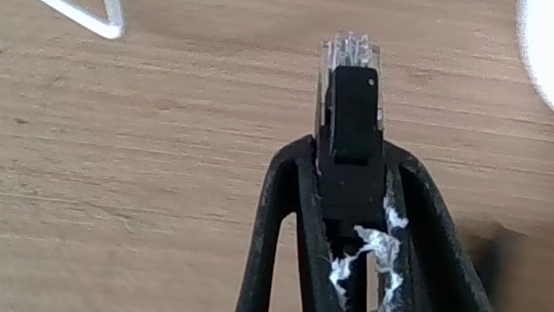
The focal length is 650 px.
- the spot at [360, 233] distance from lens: 3.8 in
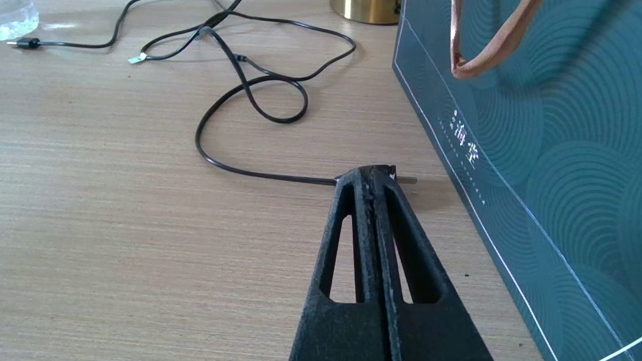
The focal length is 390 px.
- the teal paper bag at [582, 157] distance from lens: 6.5 in
